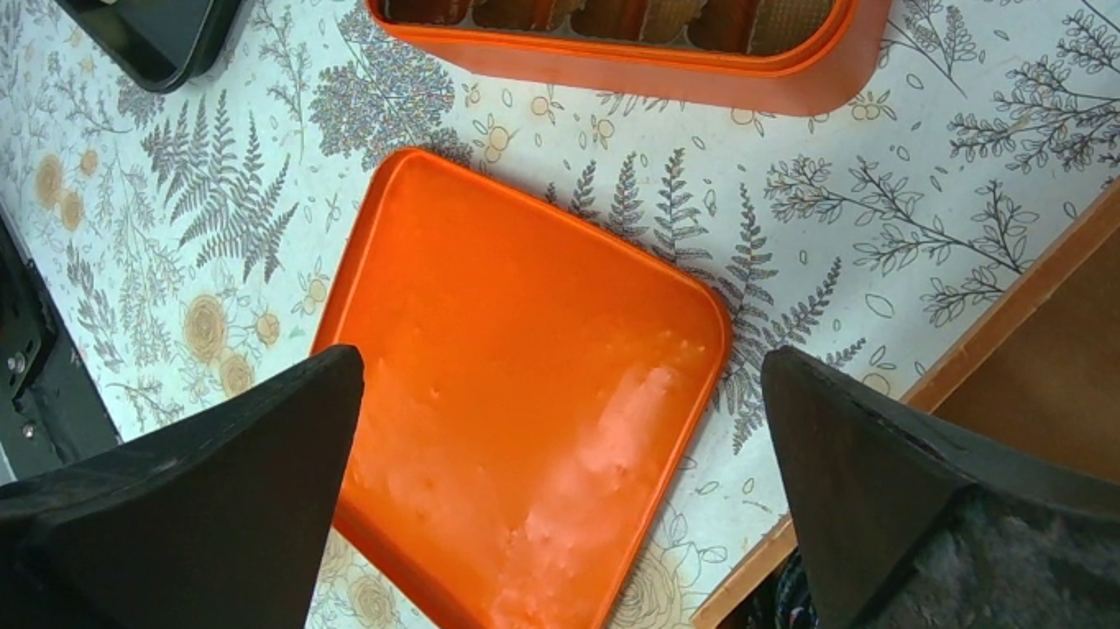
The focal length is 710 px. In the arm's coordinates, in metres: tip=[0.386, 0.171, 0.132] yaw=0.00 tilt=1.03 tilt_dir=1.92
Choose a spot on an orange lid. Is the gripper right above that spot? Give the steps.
Orange lid: at (541, 340)
Going straight down, the gripper lands at: (731, 342)
Gap right in the image: about -0.081 m
Gap up in the image: about -0.001 m
Image right, in the arm's axes = (cos(yaw), sin(yaw)) = (cos(0.00), sin(0.00)) = (1.000, 0.000)
Image up, in the arm's axes = (-sin(yaw), cos(yaw)) = (0.000, 1.000)
Move = gap right * image right + gap up * image up = -0.081 * (1.000, 0.000) + (-0.001) * (0.000, 1.000) = (-0.081, -0.001) m
New position = tip + move = (0.386, 0.171) + (-0.081, -0.001) = (0.305, 0.170) m
Length of the move = sqrt((-0.081)^2 + (-0.001)^2) = 0.081 m
Lined up (within 0.02 m)? 0.081 >= 0.02, so no
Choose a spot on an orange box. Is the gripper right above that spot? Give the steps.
Orange box: at (802, 81)
Going straight down, the gripper lands at: (731, 342)
Gap right in the image: about 0.035 m
Gap up in the image: about 0.078 m
Image right, in the arm's axes = (cos(yaw), sin(yaw)) = (cos(0.00), sin(0.00)) = (1.000, 0.000)
Image up, in the arm's axes = (-sin(yaw), cos(yaw)) = (0.000, 1.000)
Move = gap right * image right + gap up * image up = 0.035 * (1.000, 0.000) + 0.078 * (0.000, 1.000) = (0.035, 0.078) m
New position = tip + move = (0.386, 0.171) + (0.035, 0.078) = (0.421, 0.249) m
Length of the move = sqrt(0.035^2 + 0.078^2) = 0.085 m
Lined up (within 0.02 m)? 0.085 >= 0.02, so no
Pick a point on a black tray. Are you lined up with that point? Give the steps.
Black tray: at (160, 32)
Going straight down, the gripper lands at: (731, 342)
Gap right in the image: about -0.362 m
Gap up in the image: about 0.189 m
Image right, in the arm's axes = (cos(yaw), sin(yaw)) = (cos(0.00), sin(0.00)) = (1.000, 0.000)
Image up, in the arm's axes = (-sin(yaw), cos(yaw)) = (0.000, 1.000)
Move = gap right * image right + gap up * image up = -0.362 * (1.000, 0.000) + 0.189 * (0.000, 1.000) = (-0.362, 0.189) m
New position = tip + move = (0.386, 0.171) + (-0.362, 0.189) = (0.024, 0.360) m
Length of the move = sqrt((-0.362)^2 + 0.189^2) = 0.408 m
Lined up (within 0.02 m)? 0.408 >= 0.02, so no
